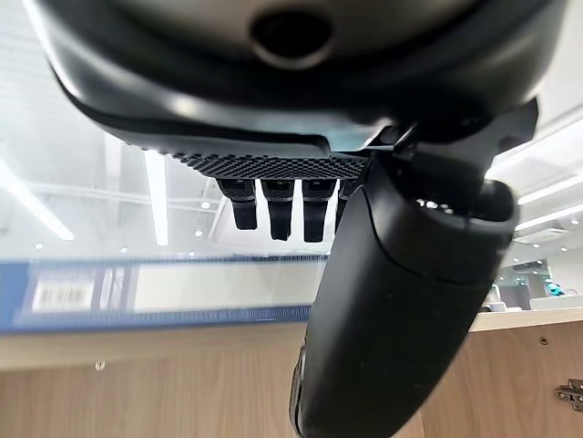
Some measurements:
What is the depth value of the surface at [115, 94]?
Roughly 5.1 cm.
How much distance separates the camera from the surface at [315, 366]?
That's 8.1 cm.
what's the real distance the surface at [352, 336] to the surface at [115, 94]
That's roughly 7.1 cm.
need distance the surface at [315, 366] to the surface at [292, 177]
They're about 6.2 cm apart.
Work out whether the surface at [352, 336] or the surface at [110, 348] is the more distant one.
It would be the surface at [110, 348].
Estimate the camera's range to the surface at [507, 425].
The surface at [507, 425] sits about 44.2 cm away.
